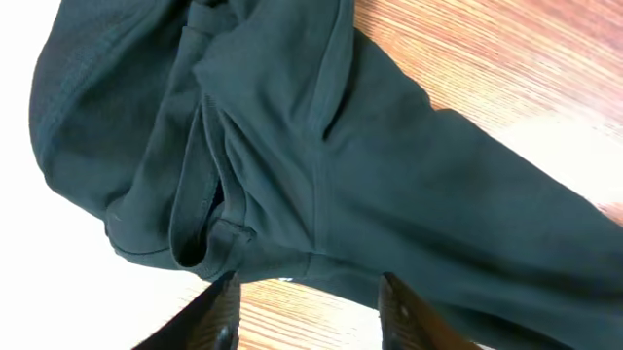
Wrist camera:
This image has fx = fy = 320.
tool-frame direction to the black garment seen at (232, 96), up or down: up
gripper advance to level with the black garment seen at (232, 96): 0.127m
